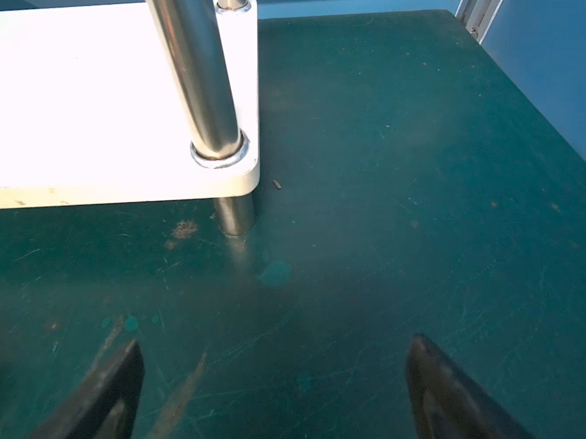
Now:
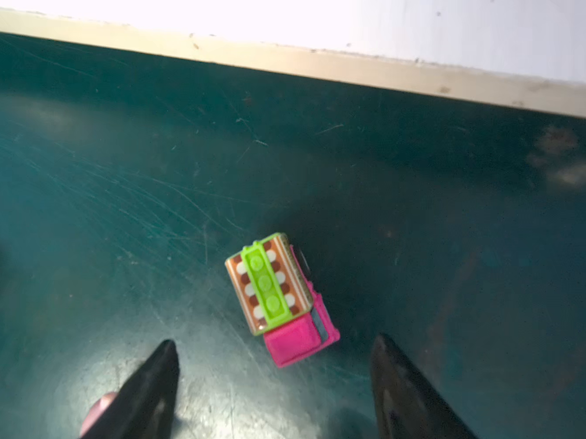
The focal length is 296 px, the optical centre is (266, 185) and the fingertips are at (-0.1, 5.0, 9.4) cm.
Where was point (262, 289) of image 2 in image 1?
out of view
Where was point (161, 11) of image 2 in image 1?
out of view
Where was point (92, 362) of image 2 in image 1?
out of view
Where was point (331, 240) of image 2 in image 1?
[1, 344]
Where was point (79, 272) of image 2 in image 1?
out of view
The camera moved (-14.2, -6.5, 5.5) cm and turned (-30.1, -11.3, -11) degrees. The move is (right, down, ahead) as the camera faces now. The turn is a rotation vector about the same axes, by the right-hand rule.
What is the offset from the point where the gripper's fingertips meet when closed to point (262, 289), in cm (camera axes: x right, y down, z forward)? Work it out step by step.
In image 1: out of view, so can't triangulate
Estimated depth ≈ 10.9 cm
Right of the camera ≈ -0.2 cm
Down from the camera ≈ 3.6 cm
Offset = (right, down, depth) − fingertips = (-0.2, 3.6, 10.9) − (-0.1, 5.0, 9.4) = (-0.1, -1.4, 1.5) cm
If I closed now, would that point be between the fingertips? no
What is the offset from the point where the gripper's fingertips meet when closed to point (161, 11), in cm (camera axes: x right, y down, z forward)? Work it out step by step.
In image 1: out of view, so can't triangulate
Estimated depth ≈ 10.2 cm
Right of the camera ≈ -3.7 cm
Down from the camera ≈ -5.6 cm
Offset = (right, down, depth) − fingertips = (-3.7, -5.6, 10.2) − (-0.1, 5.0, 9.4) = (-3.6, -10.6, 0.8) cm
If I closed now, would that point be between the fingertips? no
